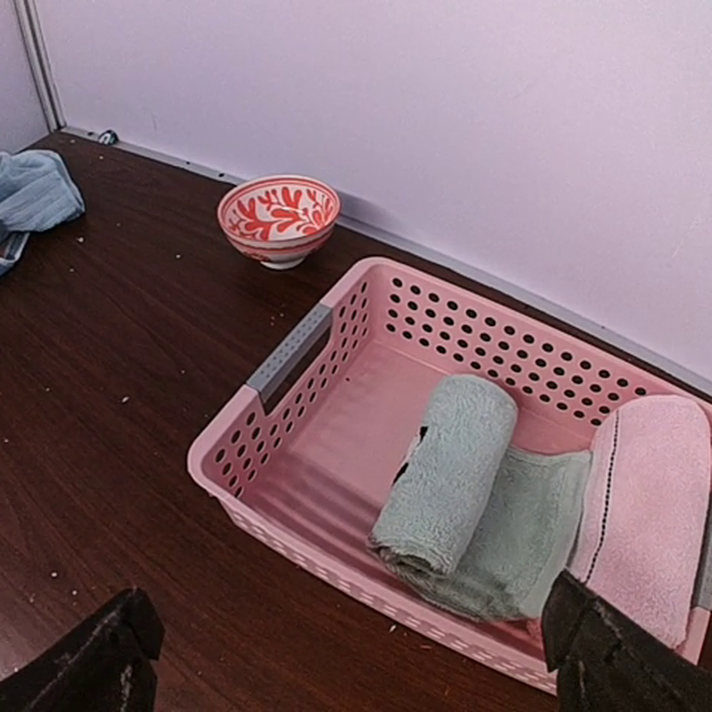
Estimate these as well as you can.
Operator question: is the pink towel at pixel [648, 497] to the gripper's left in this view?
No

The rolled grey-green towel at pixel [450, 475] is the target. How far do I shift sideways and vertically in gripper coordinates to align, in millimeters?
59 mm right and 92 mm down

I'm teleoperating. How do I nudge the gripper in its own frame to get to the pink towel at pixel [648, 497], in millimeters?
170 mm right, 85 mm down and 126 mm forward

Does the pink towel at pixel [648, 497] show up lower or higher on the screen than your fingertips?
Higher

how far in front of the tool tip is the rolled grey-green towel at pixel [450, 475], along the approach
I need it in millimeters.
About 169 mm

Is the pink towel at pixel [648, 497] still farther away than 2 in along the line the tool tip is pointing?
Yes

